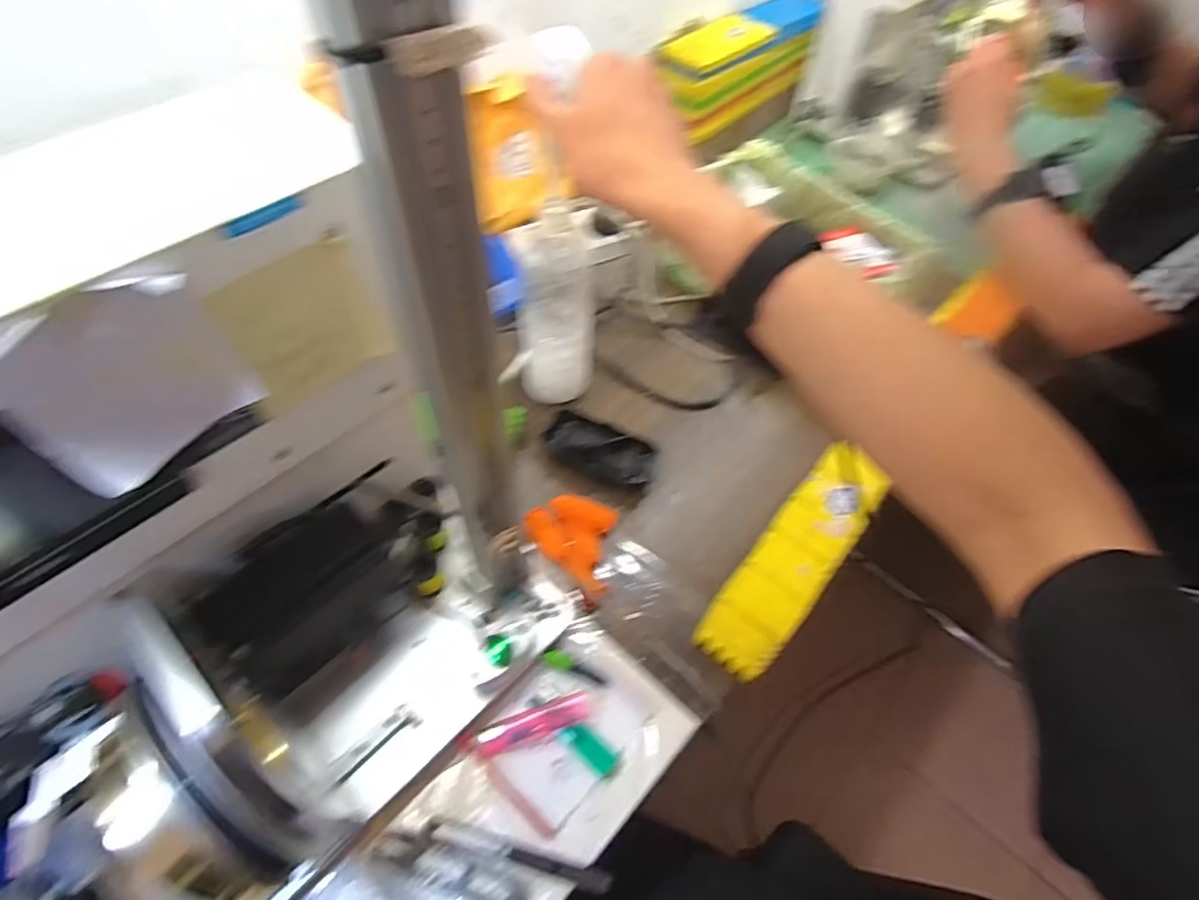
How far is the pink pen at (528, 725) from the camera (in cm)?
46.3
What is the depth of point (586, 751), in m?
0.46
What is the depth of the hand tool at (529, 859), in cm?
41.8
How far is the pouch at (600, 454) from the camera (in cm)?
60.2
